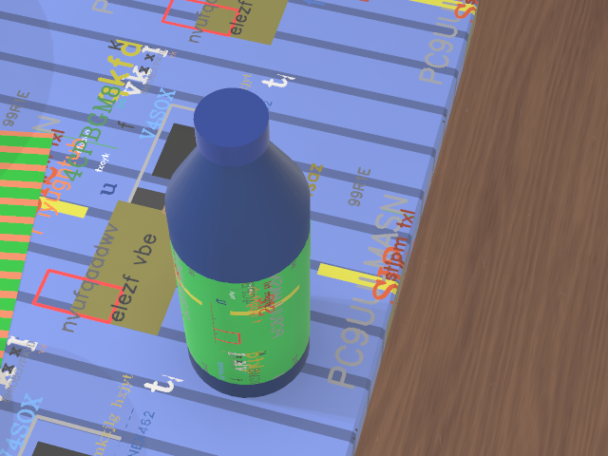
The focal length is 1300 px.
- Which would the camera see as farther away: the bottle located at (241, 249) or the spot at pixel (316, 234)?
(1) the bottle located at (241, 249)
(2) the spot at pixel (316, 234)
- (2) the spot at pixel (316, 234)
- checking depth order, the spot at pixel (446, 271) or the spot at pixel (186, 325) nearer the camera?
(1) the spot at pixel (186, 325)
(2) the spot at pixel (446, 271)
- (1) the spot at pixel (186, 325)
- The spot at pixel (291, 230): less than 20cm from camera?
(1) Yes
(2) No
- (2) No
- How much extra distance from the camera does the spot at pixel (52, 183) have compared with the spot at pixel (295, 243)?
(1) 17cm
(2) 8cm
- (1) 17cm
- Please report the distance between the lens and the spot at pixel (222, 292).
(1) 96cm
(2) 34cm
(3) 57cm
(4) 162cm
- (3) 57cm
